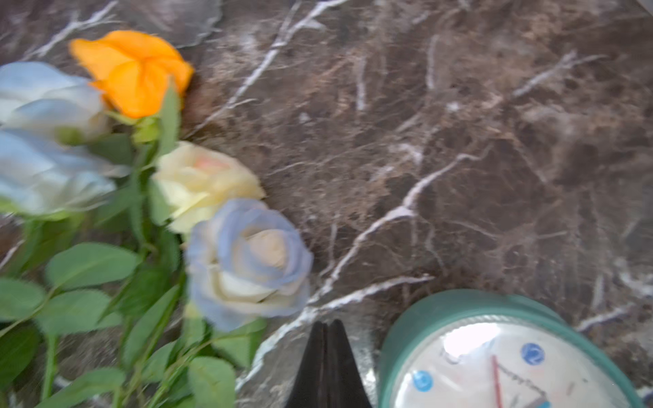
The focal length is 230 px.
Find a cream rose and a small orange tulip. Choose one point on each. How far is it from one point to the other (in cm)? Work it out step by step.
Cream rose: pixel (200, 177), depth ≈ 15.2 cm
Small orange tulip: pixel (130, 61), depth ≈ 16.9 cm
Gap in the image plane ≈ 10.3 cm
Depth gap = 16.9 - 15.2 = 1.7 cm
Distance = sqrt(gap in the image plane^2 + depth gap^2) = sqrt(10.3^2 + 1.7^2) = 10.4 cm
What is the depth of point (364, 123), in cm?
17.9
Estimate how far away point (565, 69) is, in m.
0.16
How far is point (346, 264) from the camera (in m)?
0.17
